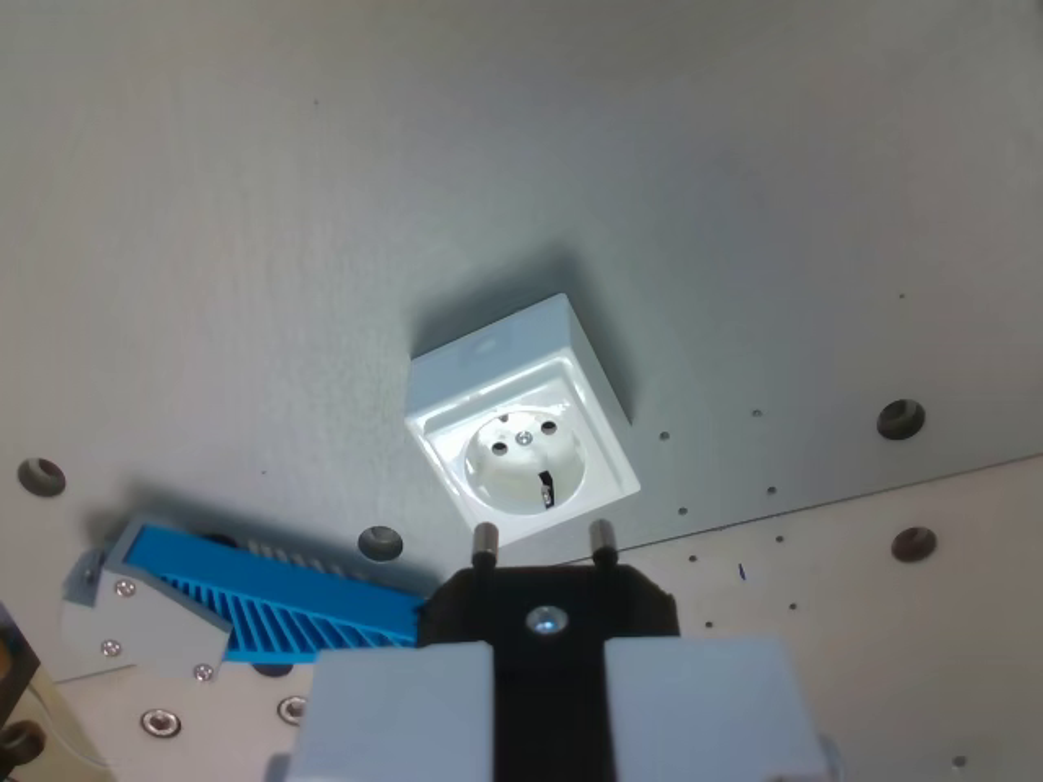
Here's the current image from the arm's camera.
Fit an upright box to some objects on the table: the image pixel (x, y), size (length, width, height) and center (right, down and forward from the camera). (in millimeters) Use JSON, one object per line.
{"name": "white power socket", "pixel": [517, 417], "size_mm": [62, 62, 50], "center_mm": [2, 8, 345]}

